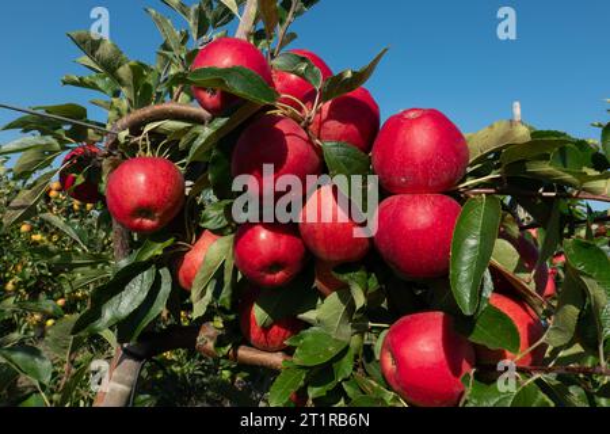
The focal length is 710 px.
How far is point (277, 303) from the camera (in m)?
0.706
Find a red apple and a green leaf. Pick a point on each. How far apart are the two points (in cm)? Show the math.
Red apple: pixel (419, 152), depth ≈ 58.5 cm
Green leaf: pixel (473, 248), depth ≈ 54.7 cm
Difference across the image ≈ 8.5 cm
Depth difference = 58.5 - 54.7 = 3.8 cm
Distance = √(difference across the image² + depth difference²) = √(8.5² + 3.8²) = 9.3 cm
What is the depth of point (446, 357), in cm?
58.4
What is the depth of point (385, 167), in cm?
59.9
